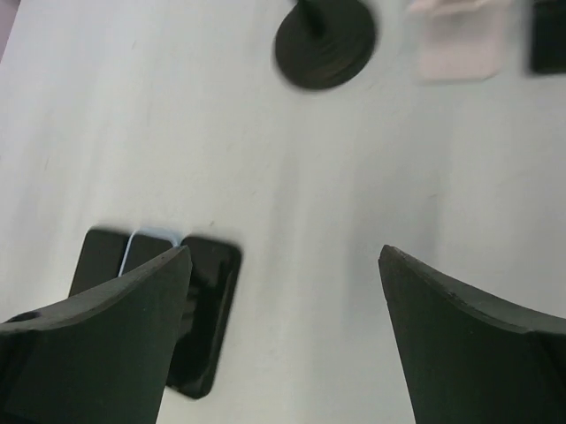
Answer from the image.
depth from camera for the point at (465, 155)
The depth is 28.3 cm.

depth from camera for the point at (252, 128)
The depth is 37.9 cm.

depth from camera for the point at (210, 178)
The depth is 38.8 cm.

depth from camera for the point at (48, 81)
The depth is 57.9 cm.

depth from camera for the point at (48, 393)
The depth is 6.4 cm.

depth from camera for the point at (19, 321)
The depth is 7.2 cm.

